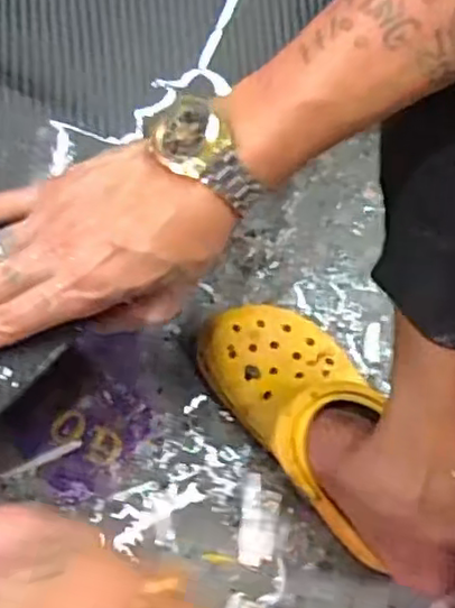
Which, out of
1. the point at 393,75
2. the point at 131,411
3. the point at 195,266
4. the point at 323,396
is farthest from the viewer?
the point at 131,411

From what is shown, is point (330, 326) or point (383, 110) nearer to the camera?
point (383, 110)

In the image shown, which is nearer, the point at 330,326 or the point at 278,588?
the point at 278,588

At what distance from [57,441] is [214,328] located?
16.9 centimetres

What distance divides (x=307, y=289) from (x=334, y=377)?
111mm

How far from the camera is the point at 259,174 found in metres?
0.339

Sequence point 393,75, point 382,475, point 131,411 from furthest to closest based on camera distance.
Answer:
point 131,411
point 382,475
point 393,75

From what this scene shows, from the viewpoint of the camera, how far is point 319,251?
0.712 meters

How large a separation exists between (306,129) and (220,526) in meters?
0.388

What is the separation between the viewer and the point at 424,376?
46.9 cm

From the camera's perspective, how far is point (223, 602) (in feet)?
1.915

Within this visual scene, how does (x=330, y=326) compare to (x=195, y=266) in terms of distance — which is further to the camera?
(x=330, y=326)

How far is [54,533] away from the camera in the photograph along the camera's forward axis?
309 mm

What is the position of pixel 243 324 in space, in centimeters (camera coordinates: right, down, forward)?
(1.4, 1.8, 62.7)

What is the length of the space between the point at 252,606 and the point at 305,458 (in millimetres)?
133

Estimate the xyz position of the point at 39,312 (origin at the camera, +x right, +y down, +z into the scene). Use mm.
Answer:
(-87, 4, 328)

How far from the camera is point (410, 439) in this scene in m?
0.480

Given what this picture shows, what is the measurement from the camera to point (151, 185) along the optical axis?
1.113 ft

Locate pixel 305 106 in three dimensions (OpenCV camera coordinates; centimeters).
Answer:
(3.4, -8.8, 32.0)

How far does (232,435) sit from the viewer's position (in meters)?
0.636

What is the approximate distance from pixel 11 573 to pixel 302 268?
1.541ft

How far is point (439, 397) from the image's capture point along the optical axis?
0.468m

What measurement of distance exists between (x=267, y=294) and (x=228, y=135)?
366 millimetres
